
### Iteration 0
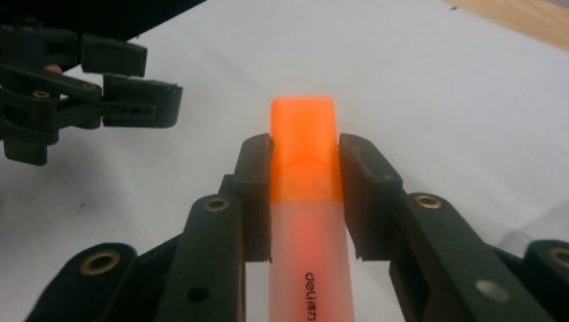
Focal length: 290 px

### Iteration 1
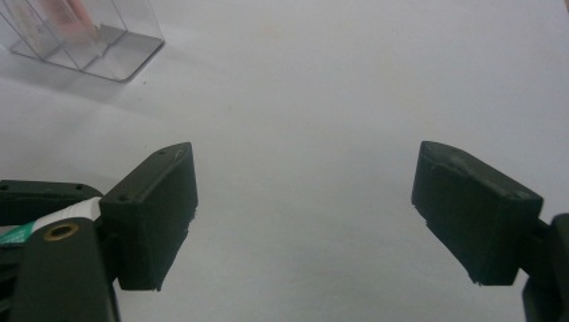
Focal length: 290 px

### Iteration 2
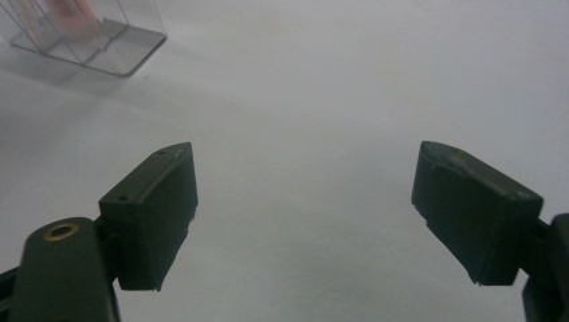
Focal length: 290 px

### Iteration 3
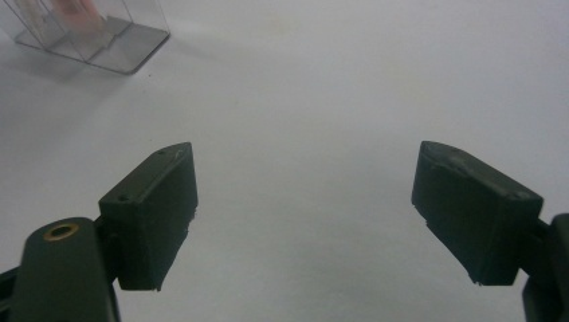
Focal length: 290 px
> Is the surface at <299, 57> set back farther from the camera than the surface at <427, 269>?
yes
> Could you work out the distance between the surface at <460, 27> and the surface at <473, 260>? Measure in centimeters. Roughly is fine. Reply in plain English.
Between the surface at <460, 27> and the surface at <473, 260>, the distance is 24 centimeters.
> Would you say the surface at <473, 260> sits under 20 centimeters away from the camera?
yes
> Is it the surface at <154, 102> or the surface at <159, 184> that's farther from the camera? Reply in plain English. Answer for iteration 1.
Of the surface at <154, 102> and the surface at <159, 184>, the camera is farther from the surface at <154, 102>.
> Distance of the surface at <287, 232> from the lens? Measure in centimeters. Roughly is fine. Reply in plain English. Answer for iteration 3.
The camera sees the surface at <287, 232> at a depth of 15 centimeters.
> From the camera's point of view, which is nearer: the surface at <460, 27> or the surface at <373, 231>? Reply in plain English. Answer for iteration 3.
The surface at <460, 27> and the surface at <373, 231> differ in depth, and the closer of them is the surface at <373, 231>.
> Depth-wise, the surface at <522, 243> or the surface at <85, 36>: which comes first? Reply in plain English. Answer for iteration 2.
Of the surface at <85, 36> and the surface at <522, 243>, the one nearer the lens is the surface at <522, 243>.
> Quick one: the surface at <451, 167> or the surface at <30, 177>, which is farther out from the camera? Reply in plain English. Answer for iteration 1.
Of the surface at <30, 177> and the surface at <451, 167>, the one with the larger depth is the surface at <30, 177>.
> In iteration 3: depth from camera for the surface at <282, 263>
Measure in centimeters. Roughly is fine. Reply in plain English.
The distance from the camera to the surface at <282, 263> is 15 centimeters.
